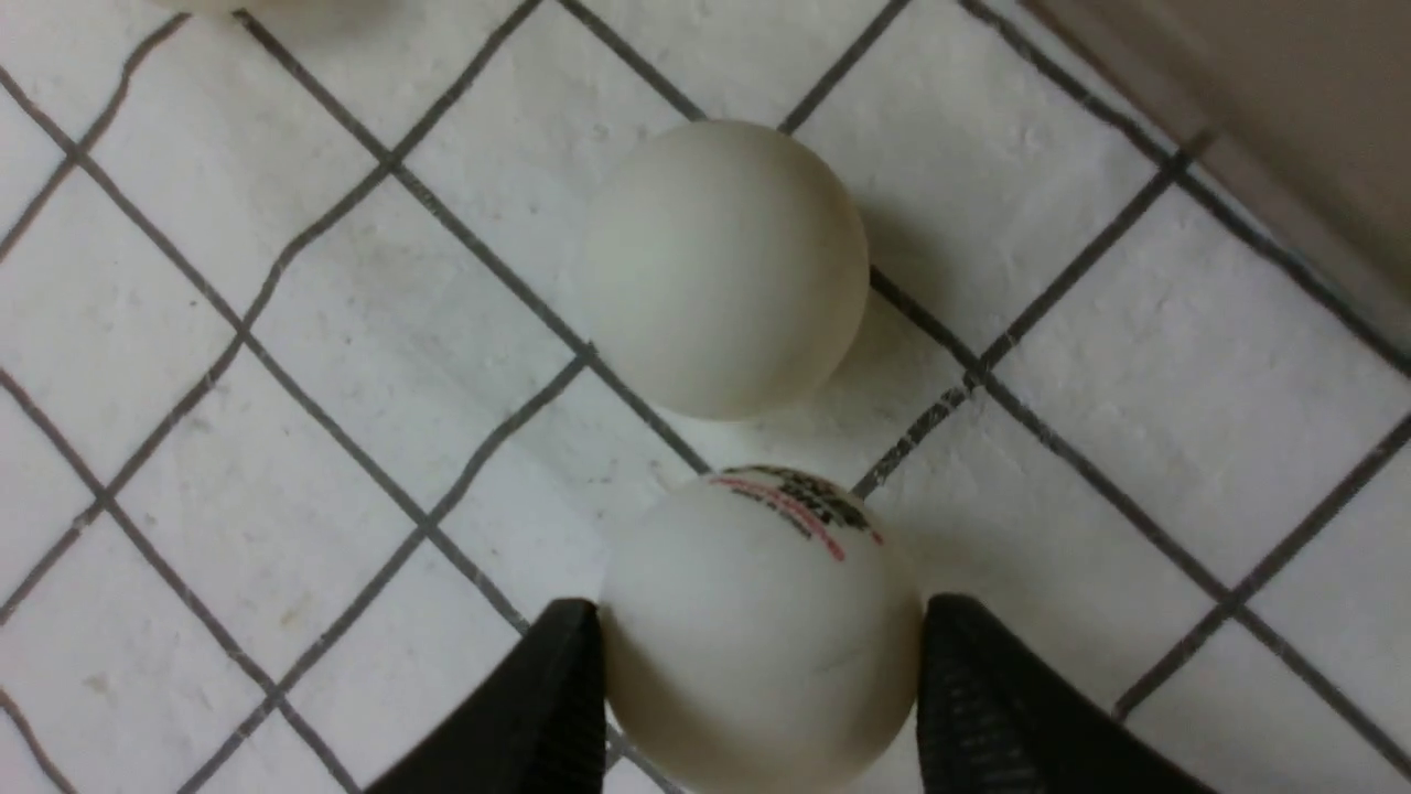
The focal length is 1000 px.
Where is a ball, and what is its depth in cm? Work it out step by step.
Position in the image: (722, 288)
Edge pixels: (724, 121), (724, 418)
Size in pixels = 418 - 121 = 297 px
Physical size ~ 3.9 cm
Distance = focal length * physical size / size in pixels = 1000 * 3.9 / 297 = 13.1 cm
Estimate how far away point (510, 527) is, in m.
0.161
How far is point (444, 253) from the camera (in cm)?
16.7
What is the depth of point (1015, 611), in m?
0.146
